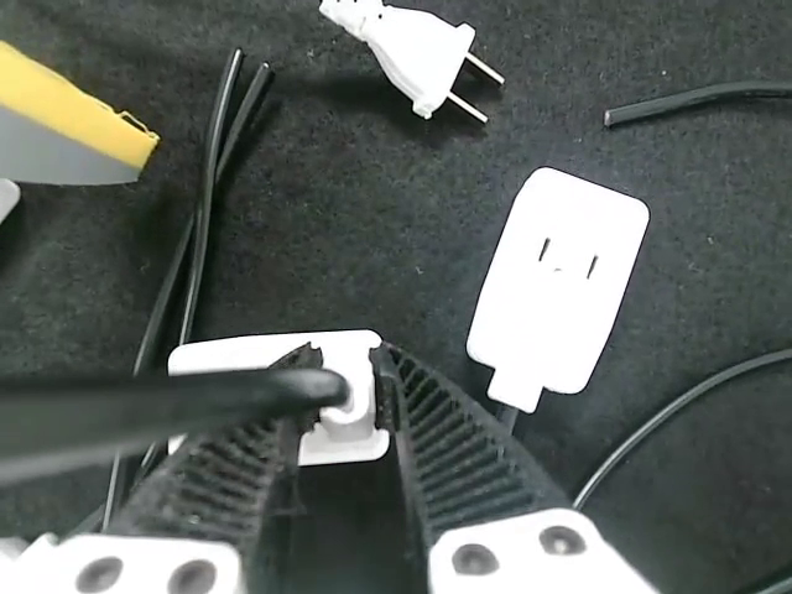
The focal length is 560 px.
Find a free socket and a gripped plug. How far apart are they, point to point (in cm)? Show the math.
Free socket: pixel (558, 290), depth ≈ 13.0 cm
Gripped plug: pixel (349, 415), depth ≈ 12.0 cm
Offset across the image ≈ 5.5 cm
Depth offset = 13.0 - 12.0 = 1.0 cm
Straight-line distance = √(offset across the image² + depth offset²) = √(5.5² + 1.0²) = 5.6 cm
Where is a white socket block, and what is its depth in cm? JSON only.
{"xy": [224, 358], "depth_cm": 12.9}
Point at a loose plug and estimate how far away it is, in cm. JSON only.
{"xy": [410, 47], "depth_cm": 14.2}
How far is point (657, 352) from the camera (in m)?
0.147
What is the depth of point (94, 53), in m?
0.154
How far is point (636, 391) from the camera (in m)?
0.146
